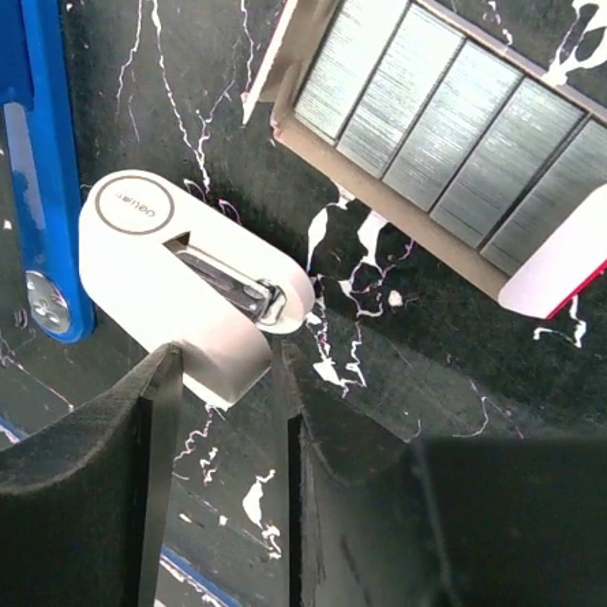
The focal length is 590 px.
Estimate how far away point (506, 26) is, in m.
0.111
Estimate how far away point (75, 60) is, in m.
0.178
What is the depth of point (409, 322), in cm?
15.4
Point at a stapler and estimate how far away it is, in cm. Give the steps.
Location: (195, 285)
Endpoints: (84, 208), (269, 346)
Size in pixels = sqrt((269 - 84)^2 + (346 - 208)^2) = 231 px
Real size: about 6.0 cm
Distance = focal length * real size / size in pixels = 590 * 6.0 / 231 = 15.3 cm
